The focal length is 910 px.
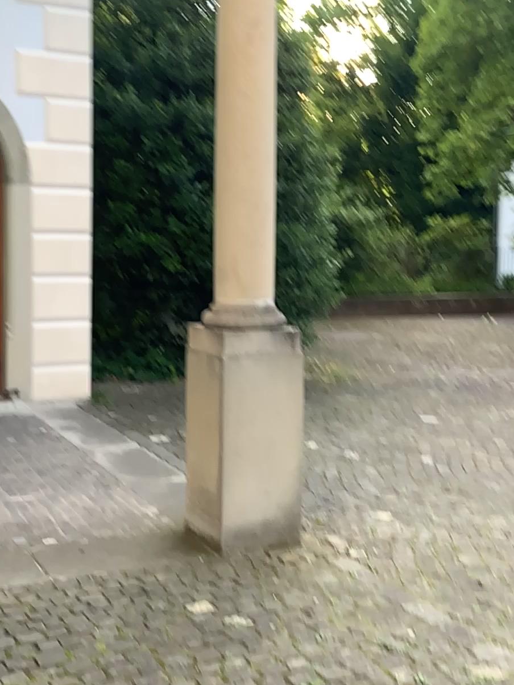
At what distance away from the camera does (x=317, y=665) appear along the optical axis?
289 centimetres

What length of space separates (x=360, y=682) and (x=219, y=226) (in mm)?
2038

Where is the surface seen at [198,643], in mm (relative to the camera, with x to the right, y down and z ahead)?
(-190, 958, 3011)

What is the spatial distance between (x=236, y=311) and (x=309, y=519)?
3.31 ft

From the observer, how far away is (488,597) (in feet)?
11.3

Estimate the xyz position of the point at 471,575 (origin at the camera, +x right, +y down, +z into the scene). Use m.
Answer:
(0.82, 0.89, 3.63)

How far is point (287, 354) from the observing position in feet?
14.2

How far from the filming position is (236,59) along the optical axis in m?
3.96

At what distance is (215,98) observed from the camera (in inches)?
157

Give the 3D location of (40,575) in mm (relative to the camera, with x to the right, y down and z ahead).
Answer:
(-828, 885, 3551)

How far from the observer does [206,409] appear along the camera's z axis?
4103 mm

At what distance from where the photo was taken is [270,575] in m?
3.61

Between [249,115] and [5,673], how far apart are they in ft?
8.04

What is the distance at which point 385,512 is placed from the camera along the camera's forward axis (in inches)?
172

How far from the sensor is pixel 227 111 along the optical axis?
13.0 feet
